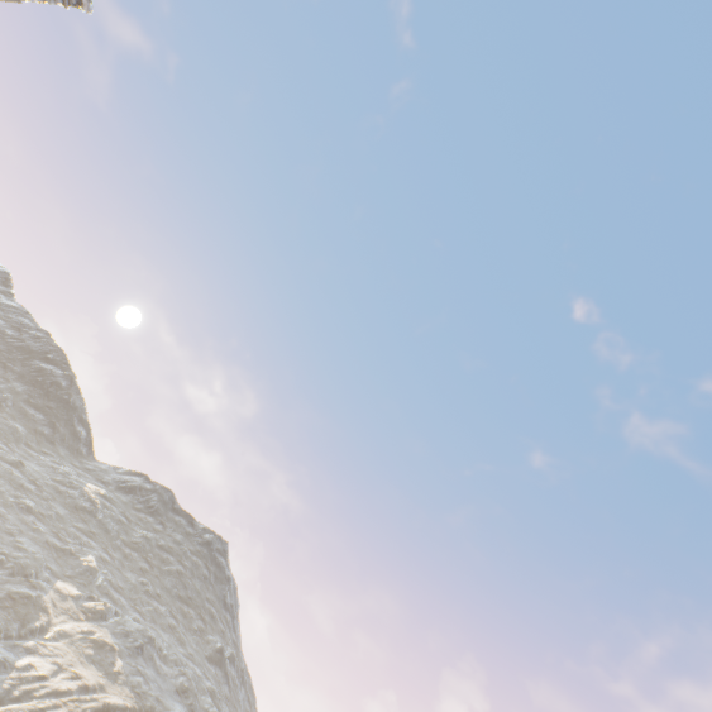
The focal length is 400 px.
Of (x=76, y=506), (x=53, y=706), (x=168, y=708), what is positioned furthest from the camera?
(x=76, y=506)

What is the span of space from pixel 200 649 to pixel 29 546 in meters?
43.4

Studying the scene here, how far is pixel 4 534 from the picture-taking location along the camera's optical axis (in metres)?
50.5

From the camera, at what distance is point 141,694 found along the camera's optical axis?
156 feet

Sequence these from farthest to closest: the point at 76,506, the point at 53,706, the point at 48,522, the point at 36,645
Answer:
1. the point at 76,506
2. the point at 48,522
3. the point at 36,645
4. the point at 53,706

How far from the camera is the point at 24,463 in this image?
7458 cm

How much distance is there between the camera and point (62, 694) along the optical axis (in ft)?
123

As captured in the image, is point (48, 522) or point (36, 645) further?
point (48, 522)

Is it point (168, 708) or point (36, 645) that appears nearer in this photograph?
point (36, 645)

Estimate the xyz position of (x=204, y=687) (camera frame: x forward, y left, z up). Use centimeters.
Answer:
(6716, 2544, -5453)

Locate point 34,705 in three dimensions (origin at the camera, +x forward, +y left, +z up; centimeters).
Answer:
(3356, 2723, -2930)

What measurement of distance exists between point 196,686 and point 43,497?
40.5 m

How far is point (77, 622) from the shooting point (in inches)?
1971

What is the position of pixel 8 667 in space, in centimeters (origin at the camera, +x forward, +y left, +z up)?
(3507, 3097, -2745)

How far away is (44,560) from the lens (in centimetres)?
5438

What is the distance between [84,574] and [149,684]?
19.6m

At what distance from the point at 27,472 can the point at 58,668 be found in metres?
44.2

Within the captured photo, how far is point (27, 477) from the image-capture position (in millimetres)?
69534

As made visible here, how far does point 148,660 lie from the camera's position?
184 feet

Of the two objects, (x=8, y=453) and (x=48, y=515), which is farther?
(x=8, y=453)

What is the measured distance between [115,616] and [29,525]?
731 inches

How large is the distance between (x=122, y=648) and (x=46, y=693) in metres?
18.7

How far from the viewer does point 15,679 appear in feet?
113
